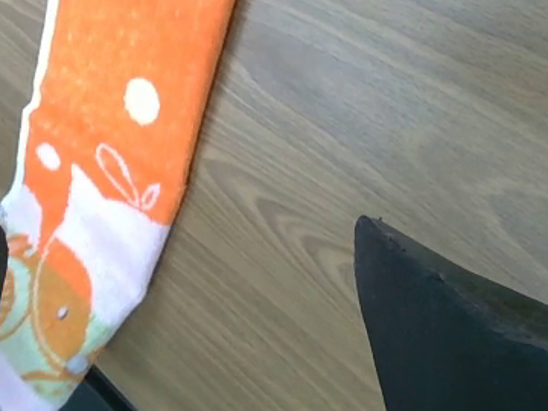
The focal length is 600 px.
Q1. Compute the depth of the surface at (37, 148) in camera coordinates.
A. 64.5 centimetres
B. 20.2 centimetres
C. 36.1 centimetres
A1. C

Q2. Report the depth value at the surface at (235, 111).
A. 49.7 centimetres
B. 17.0 centimetres
C. 29.1 centimetres
A2. C

Q3. Please report the distance between the lens and the surface at (17, 50).
A. 35.8 centimetres
B. 78.1 centimetres
A3. A

Q4. Could you estimate how far the surface at (399, 273) is from the camera?
A. 5.0 centimetres
B. 7.8 centimetres
C. 12.1 centimetres
D. 18.7 centimetres
A4. C

Q5. I need to know if the surface at (430, 50) is closer than 10 centimetres to the camera.
A. Yes
B. No
A5. B

